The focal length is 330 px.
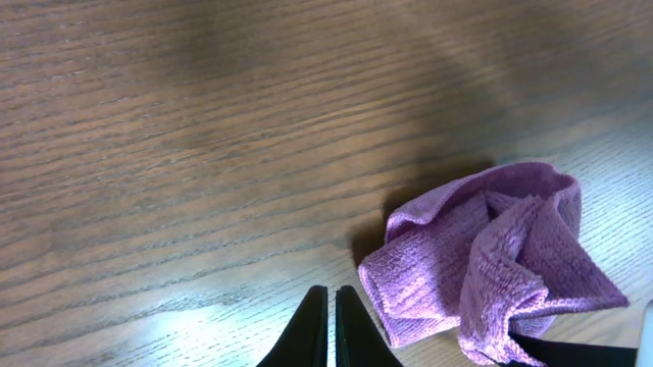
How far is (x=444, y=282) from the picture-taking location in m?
0.200

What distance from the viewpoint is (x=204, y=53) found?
0.195m

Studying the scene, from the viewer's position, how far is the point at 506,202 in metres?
0.214

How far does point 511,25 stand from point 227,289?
0.928 feet

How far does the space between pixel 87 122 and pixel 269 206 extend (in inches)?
4.36

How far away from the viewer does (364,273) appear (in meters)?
0.212

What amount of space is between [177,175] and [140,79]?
0.058 metres

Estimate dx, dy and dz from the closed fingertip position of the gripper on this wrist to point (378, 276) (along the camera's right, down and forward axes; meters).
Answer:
(0.031, 0.023, 0.106)

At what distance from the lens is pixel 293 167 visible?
21.3 centimetres

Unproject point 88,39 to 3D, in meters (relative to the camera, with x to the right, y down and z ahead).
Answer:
(-0.130, -0.079, 0.178)

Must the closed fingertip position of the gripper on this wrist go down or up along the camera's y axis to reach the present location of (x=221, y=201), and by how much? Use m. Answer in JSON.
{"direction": "up", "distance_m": 0.023}

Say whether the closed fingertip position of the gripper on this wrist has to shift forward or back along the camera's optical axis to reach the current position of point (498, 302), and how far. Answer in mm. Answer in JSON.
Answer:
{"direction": "forward", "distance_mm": 50}

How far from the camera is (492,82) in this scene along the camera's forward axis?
0.253 metres

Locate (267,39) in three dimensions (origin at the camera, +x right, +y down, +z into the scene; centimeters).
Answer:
(-3.8, -9.0, 20.4)

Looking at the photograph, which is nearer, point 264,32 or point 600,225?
point 264,32

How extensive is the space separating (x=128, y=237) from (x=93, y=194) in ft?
0.098

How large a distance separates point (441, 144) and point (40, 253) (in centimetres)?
25.6

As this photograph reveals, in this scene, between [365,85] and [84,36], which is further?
[365,85]

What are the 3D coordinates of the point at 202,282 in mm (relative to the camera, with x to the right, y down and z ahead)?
(-77, 60, 202)

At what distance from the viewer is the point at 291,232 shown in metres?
0.215

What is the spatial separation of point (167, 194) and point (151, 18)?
3.94 inches

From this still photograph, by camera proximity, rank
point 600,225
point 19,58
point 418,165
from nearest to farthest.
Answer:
point 19,58 < point 418,165 < point 600,225

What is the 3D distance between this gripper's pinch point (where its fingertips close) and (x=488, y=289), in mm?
95

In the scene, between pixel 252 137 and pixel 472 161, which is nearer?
pixel 252 137

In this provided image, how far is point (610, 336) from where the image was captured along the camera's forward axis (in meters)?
0.304

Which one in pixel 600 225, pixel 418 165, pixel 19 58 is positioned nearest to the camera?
pixel 19 58

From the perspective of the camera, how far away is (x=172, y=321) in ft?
0.650
